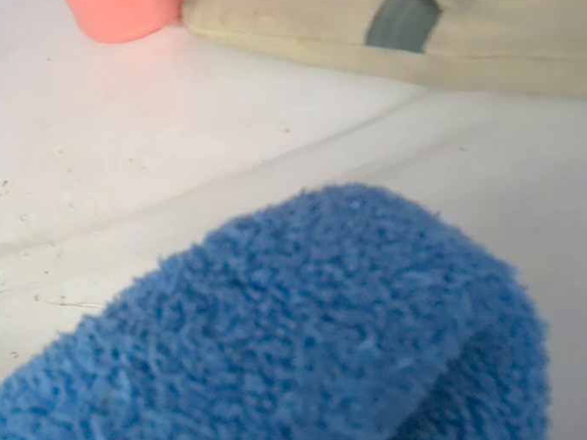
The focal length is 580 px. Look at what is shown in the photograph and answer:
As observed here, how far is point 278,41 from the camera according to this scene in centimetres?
26.2

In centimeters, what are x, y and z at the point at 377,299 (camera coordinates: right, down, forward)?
(0.9, 0.9, 7.8)

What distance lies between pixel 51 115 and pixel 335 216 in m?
0.260

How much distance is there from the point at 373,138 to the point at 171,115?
92 mm

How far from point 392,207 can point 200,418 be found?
42mm

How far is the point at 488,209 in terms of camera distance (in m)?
0.213

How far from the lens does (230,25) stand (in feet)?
0.879

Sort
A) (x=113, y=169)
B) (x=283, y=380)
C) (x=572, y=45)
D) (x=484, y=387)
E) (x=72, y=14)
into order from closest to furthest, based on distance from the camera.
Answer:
(x=283, y=380), (x=484, y=387), (x=572, y=45), (x=113, y=169), (x=72, y=14)

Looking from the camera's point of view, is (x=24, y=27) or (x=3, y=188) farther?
(x=24, y=27)

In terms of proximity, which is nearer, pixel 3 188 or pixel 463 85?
pixel 463 85

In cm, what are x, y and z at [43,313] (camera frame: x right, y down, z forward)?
(-10.8, 3.7, 23.4)

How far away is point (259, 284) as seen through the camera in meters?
0.075

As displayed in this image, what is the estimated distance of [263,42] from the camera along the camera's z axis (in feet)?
0.868

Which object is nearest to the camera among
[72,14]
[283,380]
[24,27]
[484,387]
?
[283,380]

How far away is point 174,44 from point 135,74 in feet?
0.077

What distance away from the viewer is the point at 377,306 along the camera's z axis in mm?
78

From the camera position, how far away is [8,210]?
27.4 centimetres

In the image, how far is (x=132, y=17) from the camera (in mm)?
294

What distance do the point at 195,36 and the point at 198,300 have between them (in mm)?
247

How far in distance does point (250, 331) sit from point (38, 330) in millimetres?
193

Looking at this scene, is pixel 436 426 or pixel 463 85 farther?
pixel 463 85

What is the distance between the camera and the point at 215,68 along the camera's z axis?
0.281 meters

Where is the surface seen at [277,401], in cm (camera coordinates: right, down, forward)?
(-0.2, 1.9, 6.6)
